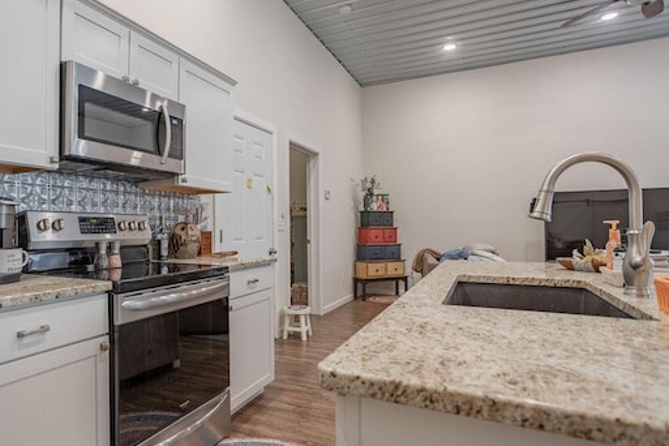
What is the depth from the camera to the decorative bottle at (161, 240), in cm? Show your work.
Opposite edges: (161, 215), (162, 260)
Physical span across the line of sight ≈ 28.2 cm
Span in the image = √((162 − 161)² + (260 − 215)²) = 45 px
Focal length ≈ 420 px
Depth = focal length × physical span ÷ span in the image = 420 × 28.2 ÷ 45 = 263.2 cm
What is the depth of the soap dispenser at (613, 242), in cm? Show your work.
Opposite edges: (612, 220), (614, 270)
Physical span across the line of sight ≈ 19.0 cm
Span in the image = √((614 − 612)² + (270 − 220)²) = 50 px
Depth = focal length × physical span ÷ span in the image = 420 × 19.0 ÷ 50 = 159.6 cm
